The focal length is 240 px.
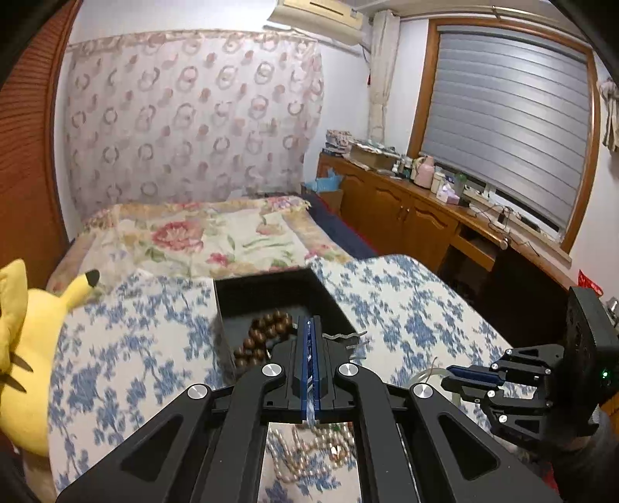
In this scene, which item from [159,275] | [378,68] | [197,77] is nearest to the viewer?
[159,275]

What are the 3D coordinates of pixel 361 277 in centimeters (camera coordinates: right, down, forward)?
(9.1, 2.5, 41.3)

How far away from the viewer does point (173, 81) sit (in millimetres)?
1189

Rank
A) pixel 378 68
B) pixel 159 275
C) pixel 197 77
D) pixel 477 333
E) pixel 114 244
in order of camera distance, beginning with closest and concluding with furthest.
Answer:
pixel 477 333 < pixel 159 275 < pixel 114 244 < pixel 197 77 < pixel 378 68

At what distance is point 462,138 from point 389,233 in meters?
0.996

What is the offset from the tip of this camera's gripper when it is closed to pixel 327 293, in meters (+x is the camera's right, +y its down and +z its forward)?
(0.022, 0.001, 0.149)

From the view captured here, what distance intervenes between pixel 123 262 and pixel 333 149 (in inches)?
78.25

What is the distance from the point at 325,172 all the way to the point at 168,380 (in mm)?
2235

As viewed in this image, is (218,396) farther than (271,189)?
No

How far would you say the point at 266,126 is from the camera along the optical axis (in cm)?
178.2

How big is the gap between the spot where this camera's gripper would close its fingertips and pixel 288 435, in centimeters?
13.8

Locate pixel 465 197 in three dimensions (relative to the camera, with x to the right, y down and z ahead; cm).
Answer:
(113.8, -47.9, 141.7)

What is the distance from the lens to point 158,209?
1107 millimetres

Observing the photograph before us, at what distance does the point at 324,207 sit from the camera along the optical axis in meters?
1.431

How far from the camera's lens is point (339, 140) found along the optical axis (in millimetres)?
2012

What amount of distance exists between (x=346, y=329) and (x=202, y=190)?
199.3 cm

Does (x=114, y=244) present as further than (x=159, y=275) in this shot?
Yes

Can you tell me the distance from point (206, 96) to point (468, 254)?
213.9 centimetres

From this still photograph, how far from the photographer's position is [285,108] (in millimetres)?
1745

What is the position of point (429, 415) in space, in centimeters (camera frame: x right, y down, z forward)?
(3.5, 4.4, 5.2)

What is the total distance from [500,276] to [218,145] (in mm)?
2050

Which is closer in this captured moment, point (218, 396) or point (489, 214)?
point (218, 396)

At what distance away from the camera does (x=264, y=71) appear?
1479 millimetres

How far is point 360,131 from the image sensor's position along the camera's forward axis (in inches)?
82.60

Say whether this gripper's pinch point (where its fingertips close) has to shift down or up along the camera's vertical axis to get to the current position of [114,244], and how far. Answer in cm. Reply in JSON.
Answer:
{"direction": "up", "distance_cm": 11.5}

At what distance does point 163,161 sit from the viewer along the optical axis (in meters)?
1.524

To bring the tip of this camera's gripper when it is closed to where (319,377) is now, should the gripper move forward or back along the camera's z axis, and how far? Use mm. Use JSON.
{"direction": "back", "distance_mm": 53}
